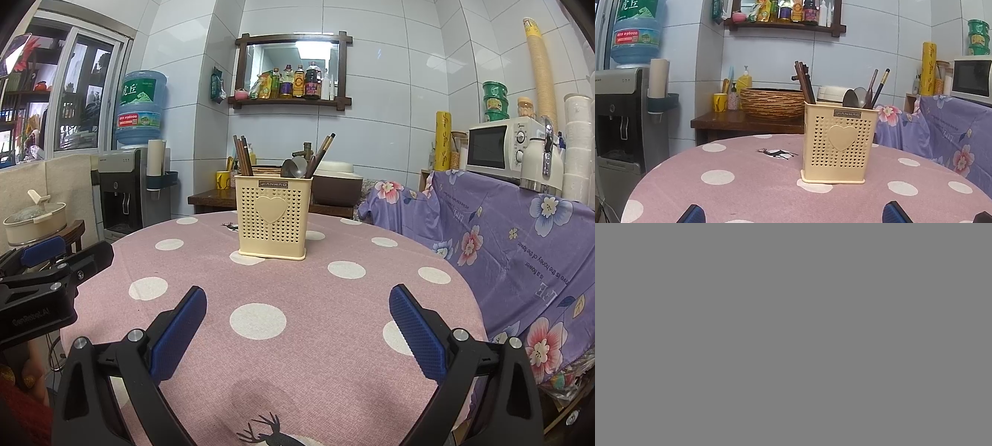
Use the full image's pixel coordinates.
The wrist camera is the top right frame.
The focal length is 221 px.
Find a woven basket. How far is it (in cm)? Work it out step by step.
Location: (772, 104)
Edges: (770, 120), (771, 89)
Size in pixels = √((771 - 770)² + (120 - 89)²) = 31 px
Physical size ≈ 14.6 cm
Depth = focal length · physical size / size in pixels = 221 · 14.6 / 31 = 104.1 cm
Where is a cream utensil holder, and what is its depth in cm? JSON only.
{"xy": [838, 142], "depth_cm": 41.5}
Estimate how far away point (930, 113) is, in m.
1.106
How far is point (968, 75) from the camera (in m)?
0.869
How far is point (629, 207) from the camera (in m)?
0.270
